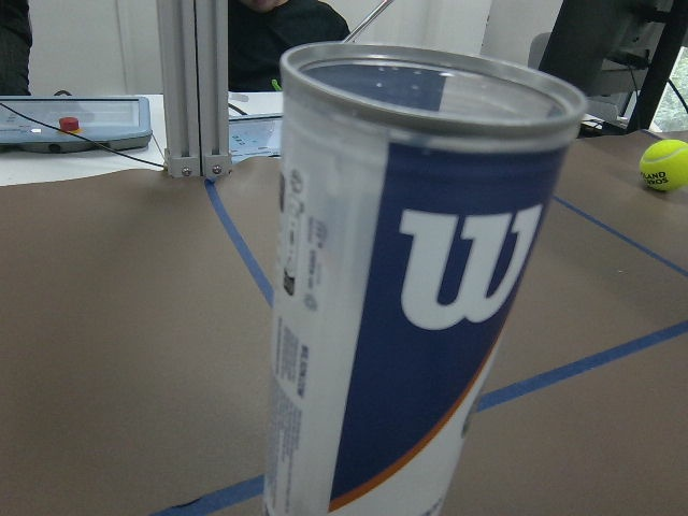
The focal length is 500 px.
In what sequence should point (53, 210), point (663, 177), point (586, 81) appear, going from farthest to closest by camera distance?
point (586, 81)
point (663, 177)
point (53, 210)

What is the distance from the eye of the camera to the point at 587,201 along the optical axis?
2.026 ft

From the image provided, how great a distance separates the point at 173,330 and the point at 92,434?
0.091m

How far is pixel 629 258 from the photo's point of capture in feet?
1.658

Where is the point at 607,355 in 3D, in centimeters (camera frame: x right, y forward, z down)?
(19.8, 37.4, 7.2)

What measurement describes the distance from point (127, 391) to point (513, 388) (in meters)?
0.245

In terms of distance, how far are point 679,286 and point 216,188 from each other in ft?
1.542

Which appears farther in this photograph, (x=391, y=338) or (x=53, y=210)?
(x=53, y=210)

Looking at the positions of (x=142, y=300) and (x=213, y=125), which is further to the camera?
(x=213, y=125)

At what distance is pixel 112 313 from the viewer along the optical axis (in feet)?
1.167

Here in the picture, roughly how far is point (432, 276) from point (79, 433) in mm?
246

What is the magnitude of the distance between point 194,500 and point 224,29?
41.9cm

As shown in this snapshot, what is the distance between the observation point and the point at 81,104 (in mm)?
953

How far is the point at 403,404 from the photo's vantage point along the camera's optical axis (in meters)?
0.133

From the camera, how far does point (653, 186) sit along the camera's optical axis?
679 millimetres

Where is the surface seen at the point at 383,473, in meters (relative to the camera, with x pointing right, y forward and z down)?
(0.012, 0.149, 0.064)

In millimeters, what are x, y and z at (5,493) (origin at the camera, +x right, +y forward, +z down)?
(-163, 239, 113)

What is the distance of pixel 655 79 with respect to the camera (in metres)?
0.989

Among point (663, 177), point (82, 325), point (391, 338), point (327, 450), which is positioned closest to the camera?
point (391, 338)

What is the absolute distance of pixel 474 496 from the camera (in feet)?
0.861

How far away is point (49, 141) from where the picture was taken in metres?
0.796

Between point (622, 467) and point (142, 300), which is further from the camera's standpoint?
point (142, 300)

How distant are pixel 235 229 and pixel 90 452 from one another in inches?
9.76
